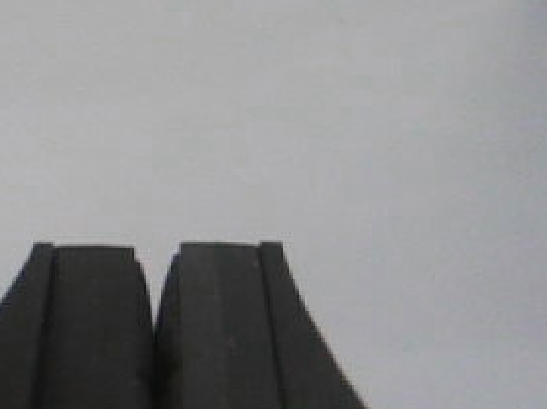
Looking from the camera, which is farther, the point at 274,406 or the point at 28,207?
the point at 28,207

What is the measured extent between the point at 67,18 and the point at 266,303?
1.723 metres

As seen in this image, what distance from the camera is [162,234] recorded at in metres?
1.364

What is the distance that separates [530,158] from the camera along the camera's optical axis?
4.882ft

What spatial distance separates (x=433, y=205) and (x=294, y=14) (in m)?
0.529

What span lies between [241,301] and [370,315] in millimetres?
1163

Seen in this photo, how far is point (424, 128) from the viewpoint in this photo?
1537 mm

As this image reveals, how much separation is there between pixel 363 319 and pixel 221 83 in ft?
1.725

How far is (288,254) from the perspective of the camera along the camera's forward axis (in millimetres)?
1362

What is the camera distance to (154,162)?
4.833 feet

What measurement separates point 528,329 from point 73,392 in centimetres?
120.6

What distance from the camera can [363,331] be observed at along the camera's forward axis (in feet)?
4.108

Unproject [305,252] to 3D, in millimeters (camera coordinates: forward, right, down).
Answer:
(1343, 43, 63)

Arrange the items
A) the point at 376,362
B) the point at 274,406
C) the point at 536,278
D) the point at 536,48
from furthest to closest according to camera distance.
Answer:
the point at 536,48, the point at 536,278, the point at 376,362, the point at 274,406

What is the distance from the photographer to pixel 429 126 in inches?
60.71

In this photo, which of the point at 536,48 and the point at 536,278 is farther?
the point at 536,48

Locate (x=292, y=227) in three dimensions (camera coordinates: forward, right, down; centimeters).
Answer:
(137.8, 2.6, 3.1)

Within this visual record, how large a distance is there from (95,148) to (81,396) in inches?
55.74

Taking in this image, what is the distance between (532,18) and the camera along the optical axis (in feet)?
5.779

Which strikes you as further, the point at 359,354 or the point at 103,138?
the point at 103,138

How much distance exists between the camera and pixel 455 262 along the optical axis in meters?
1.339

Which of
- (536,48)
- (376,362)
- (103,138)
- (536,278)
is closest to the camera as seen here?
(376,362)

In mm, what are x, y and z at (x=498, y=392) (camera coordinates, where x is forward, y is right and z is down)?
(1197, 251, 208)
